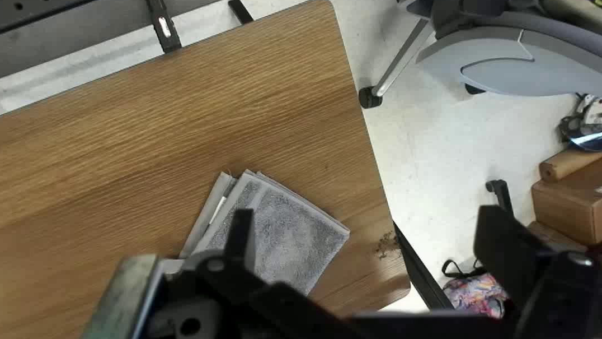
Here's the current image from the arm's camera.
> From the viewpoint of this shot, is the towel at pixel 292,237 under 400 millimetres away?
No
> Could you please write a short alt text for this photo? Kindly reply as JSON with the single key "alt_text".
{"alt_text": "View from a gripper-mounted camera looking down at a wooden tabletop with a folded cloth on it, beside a pale floor with part of a chair in view."}
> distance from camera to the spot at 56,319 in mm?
500 millimetres
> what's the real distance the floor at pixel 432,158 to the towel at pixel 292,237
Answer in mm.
1003 millimetres
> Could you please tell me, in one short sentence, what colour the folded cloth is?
The folded cloth is grey.
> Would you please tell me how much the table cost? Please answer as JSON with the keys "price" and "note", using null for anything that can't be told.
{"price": null, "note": "I'm sorry, but the photo doesn't show what the table cost, so I can't tell."}
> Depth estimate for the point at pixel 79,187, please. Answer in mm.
468 millimetres
